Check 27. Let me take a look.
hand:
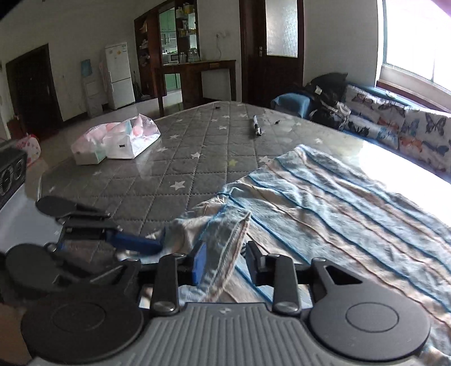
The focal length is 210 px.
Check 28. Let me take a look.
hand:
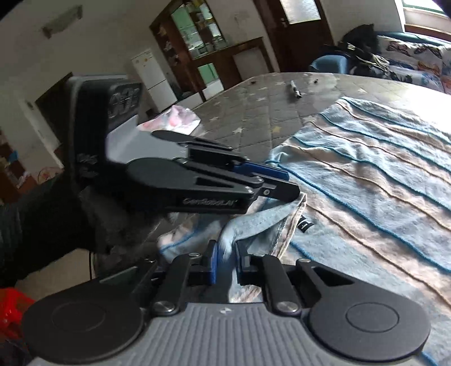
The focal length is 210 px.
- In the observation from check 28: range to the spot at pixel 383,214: 0.15m.
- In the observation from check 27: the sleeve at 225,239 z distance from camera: 0.20m.
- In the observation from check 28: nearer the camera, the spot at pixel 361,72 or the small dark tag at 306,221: The small dark tag at 306,221.
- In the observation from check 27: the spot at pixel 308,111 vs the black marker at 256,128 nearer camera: The black marker at 256,128.
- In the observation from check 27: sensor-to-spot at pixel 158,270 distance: 0.08m.
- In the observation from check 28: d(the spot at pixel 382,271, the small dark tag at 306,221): 0.08m.
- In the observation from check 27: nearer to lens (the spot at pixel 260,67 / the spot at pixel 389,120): The spot at pixel 389,120.
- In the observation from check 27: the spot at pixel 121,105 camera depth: 3.81m.
